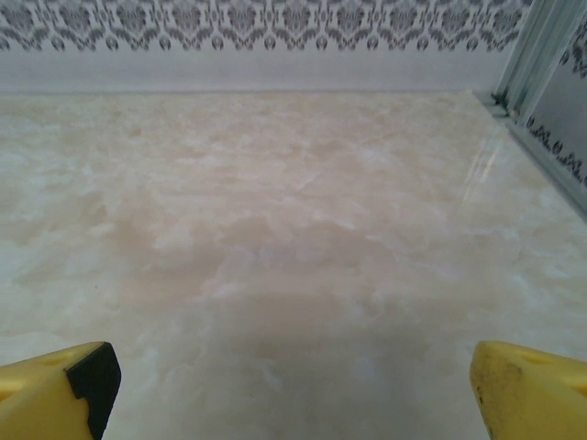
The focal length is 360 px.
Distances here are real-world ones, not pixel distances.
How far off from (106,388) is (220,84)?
41.3 centimetres

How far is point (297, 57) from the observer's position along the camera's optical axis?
1.393ft

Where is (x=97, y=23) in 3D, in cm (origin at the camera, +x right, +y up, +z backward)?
(-21.4, 21.9, -39.0)

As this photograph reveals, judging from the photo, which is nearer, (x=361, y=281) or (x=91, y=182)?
(x=361, y=281)

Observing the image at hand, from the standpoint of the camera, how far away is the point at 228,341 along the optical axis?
0.197 metres

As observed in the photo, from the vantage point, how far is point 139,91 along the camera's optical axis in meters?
0.437

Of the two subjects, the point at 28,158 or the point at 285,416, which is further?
the point at 28,158

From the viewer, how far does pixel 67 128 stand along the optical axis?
352mm

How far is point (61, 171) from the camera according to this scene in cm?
30.3

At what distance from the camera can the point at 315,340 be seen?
0.652ft

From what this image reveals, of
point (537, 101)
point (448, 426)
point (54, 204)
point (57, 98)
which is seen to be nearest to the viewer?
point (448, 426)

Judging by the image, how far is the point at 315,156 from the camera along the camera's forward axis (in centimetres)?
32.5

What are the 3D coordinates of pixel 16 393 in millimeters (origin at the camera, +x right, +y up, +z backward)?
(-52, -32, -67)

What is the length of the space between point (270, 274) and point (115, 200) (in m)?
0.142

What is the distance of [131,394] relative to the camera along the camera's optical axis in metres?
0.177

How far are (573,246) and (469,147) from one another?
129 mm

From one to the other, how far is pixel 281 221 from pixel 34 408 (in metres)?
0.206
